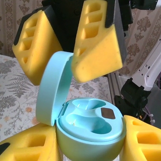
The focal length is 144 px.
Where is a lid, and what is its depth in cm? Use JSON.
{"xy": [52, 91], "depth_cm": 6.3}
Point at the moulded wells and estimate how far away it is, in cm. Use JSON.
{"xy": [86, 124], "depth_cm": 8.1}
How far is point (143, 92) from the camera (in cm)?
44.8
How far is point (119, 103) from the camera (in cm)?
58.2
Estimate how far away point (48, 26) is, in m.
0.130
